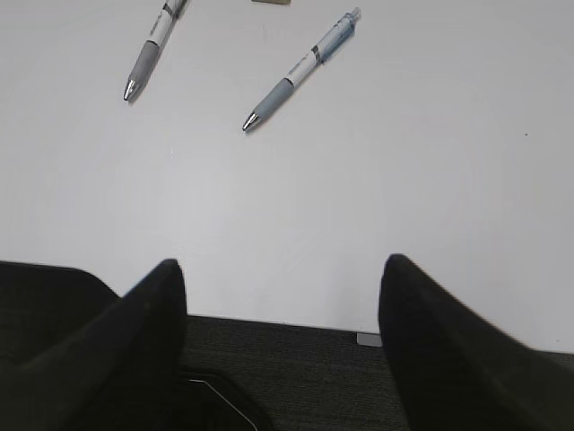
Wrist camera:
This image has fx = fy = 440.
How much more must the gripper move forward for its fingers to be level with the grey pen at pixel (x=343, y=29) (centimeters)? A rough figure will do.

29 cm

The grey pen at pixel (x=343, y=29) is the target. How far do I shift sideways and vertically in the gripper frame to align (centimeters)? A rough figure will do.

right 5 cm; up 5 cm

